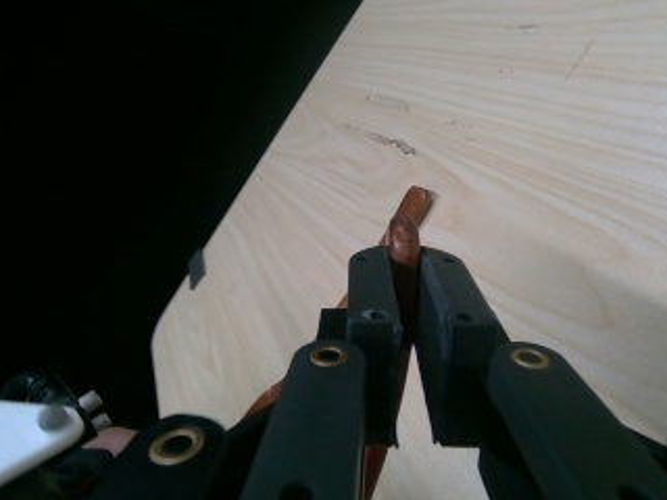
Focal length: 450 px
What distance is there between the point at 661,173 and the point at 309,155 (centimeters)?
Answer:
It comes to 24.9 centimeters.
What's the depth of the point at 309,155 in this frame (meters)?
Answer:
Maybe 0.351 meters.
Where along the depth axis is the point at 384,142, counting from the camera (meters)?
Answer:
It's 0.276 meters away.
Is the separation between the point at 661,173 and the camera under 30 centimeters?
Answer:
yes
